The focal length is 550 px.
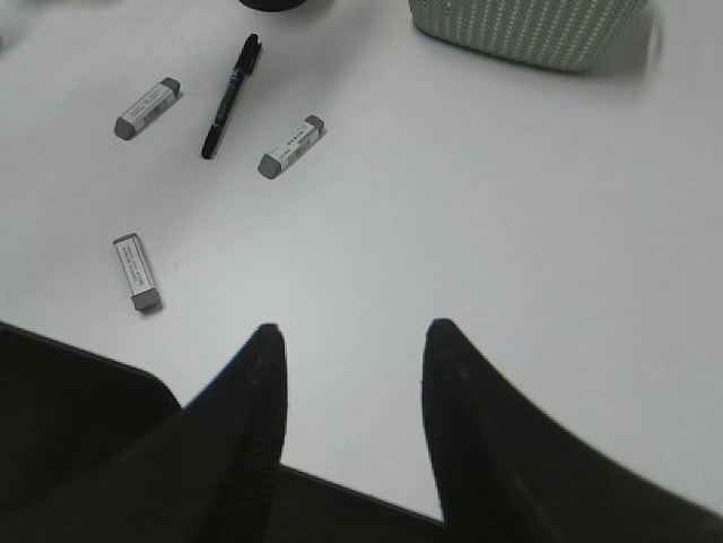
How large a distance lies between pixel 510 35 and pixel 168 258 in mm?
327

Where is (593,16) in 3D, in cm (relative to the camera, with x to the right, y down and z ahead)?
(17.6, -18.1, 43.0)

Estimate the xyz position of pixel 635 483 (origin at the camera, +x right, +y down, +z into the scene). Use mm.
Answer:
(32, 27, 66)

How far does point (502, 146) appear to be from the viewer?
43.7cm

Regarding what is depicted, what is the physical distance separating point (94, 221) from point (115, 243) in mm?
34

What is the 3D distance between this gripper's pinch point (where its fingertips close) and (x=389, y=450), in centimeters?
21.3

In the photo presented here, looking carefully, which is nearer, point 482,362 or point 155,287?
point 482,362

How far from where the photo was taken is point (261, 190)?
0.402 meters

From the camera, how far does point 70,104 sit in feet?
1.437

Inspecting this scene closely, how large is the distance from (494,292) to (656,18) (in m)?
0.351

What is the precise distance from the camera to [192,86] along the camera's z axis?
454 mm

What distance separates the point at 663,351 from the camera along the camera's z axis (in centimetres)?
35.2

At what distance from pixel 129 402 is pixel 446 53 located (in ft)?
1.226

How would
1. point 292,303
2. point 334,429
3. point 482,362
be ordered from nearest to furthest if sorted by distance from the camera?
1. point 482,362
2. point 334,429
3. point 292,303

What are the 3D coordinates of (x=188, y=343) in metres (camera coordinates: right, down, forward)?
(-0.109, 0.056, 0.342)

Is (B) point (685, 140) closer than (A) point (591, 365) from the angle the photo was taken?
No

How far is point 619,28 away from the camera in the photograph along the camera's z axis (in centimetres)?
44.1

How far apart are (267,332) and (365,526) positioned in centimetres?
22.6

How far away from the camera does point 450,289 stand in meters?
0.368

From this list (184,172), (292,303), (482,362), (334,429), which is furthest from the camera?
(184,172)

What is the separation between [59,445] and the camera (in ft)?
1.020

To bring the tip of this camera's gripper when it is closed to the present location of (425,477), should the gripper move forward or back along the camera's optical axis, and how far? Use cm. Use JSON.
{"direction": "forward", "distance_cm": 18.7}

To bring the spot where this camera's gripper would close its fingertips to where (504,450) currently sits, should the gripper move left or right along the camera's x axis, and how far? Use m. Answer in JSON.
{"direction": "right", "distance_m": 0.020}

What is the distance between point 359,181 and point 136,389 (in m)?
0.204

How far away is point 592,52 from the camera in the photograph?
461mm

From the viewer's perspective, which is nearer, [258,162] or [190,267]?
[190,267]

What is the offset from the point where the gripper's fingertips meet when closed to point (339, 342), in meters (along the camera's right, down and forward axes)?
(-0.015, 0.031, 0.224)
